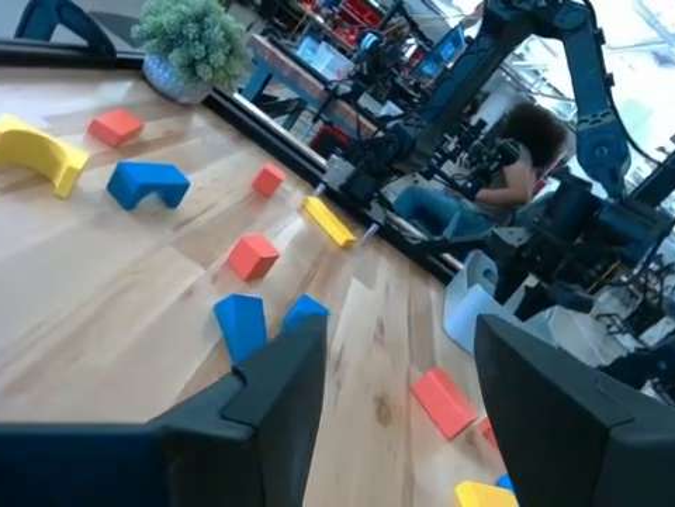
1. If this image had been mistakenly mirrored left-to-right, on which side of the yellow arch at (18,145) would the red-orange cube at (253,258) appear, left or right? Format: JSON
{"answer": "left"}
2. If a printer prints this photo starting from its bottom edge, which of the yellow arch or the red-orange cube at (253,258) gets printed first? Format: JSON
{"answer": "the red-orange cube"}
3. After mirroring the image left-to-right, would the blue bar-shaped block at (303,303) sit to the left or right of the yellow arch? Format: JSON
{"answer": "left"}
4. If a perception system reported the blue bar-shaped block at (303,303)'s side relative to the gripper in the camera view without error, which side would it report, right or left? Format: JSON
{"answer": "left"}
